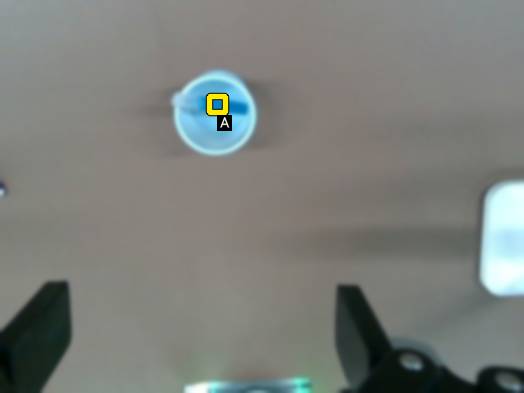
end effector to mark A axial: 15.1 inches
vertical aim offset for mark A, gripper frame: up 1.8 inches
